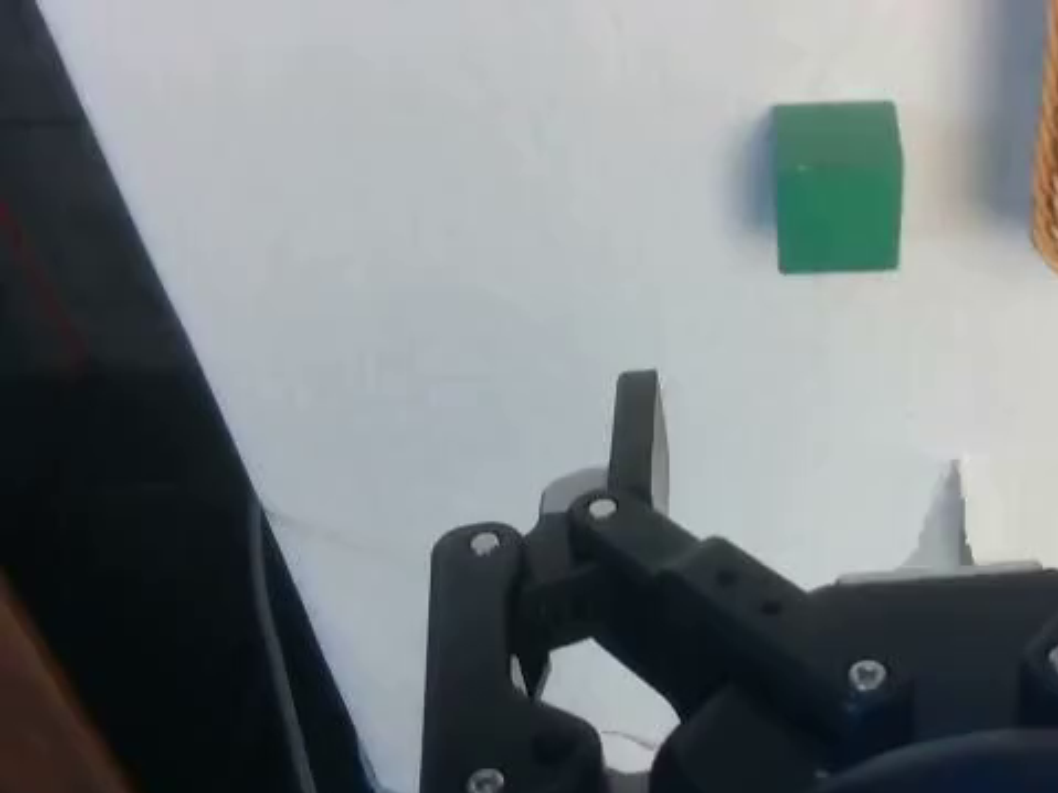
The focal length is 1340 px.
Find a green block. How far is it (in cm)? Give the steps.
Position in the image: (836, 149)
Opposite edges: (838, 102), (838, 270)
Apparent size = 270 − 102 = 168 px
Real size ≈ 6.7 cm
Distance from the camera = focal length × real size ÷ apparent size = 1340 × 6.7 ÷ 168 = 53.4 cm
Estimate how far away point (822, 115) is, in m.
0.546
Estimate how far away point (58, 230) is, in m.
1.448
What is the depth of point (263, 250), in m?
0.613
